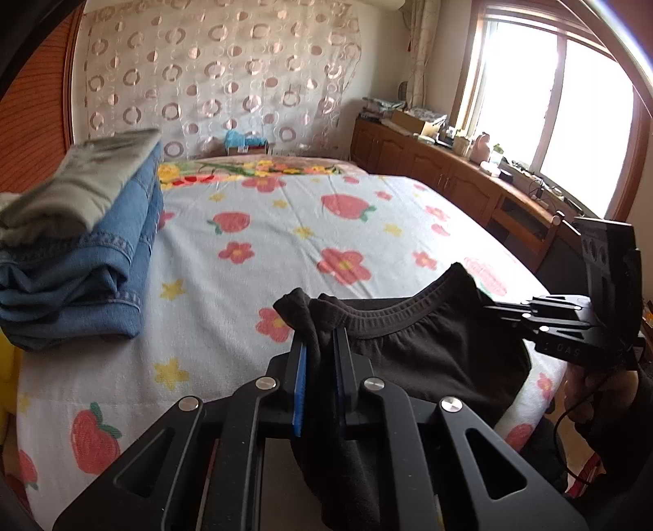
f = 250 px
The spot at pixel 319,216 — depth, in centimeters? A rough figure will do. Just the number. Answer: 31
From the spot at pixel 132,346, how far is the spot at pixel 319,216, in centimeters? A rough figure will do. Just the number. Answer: 25
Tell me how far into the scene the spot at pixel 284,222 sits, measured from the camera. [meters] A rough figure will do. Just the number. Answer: 0.28
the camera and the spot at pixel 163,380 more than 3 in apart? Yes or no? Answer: yes
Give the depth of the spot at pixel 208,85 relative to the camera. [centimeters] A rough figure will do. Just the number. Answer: 126
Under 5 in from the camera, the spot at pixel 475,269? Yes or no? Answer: no
